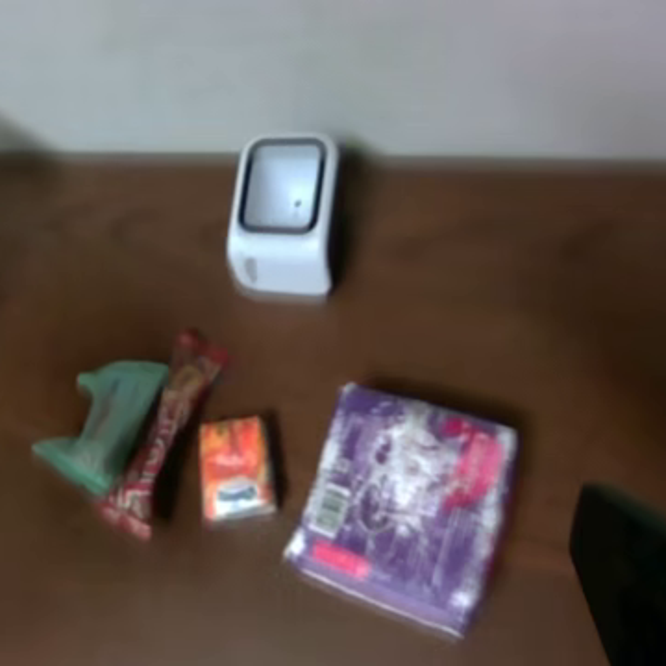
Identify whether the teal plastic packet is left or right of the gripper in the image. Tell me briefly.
Easy: left.
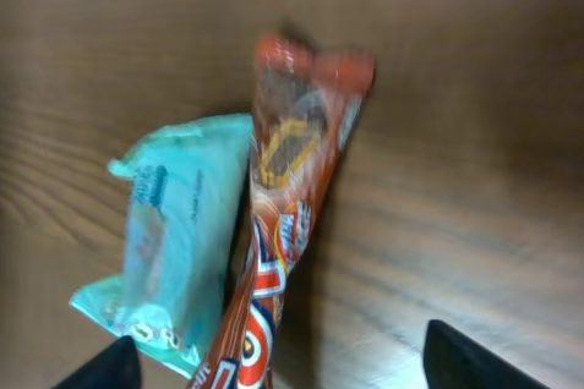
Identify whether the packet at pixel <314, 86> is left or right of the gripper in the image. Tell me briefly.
Easy: right.
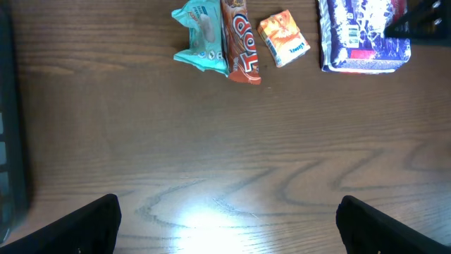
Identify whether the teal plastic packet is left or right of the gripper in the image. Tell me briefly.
Easy: left.
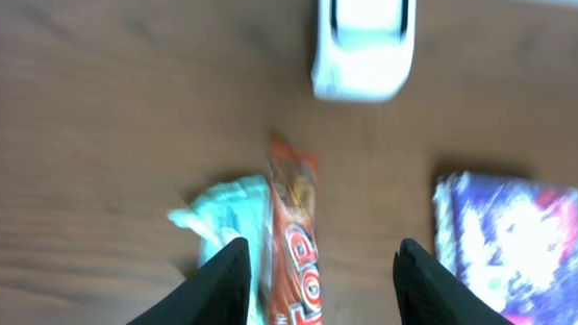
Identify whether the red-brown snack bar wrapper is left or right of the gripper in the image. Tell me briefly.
Easy: left.
